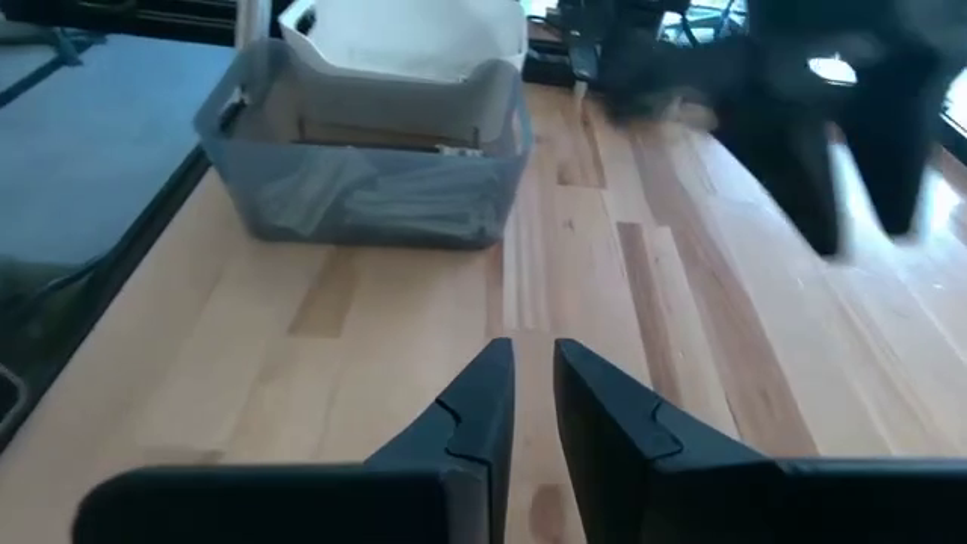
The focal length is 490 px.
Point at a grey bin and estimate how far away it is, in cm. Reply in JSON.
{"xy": [364, 160], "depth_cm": 28.5}
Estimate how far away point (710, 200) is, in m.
0.414
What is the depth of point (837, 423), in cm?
27.8
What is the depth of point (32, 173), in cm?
160.5
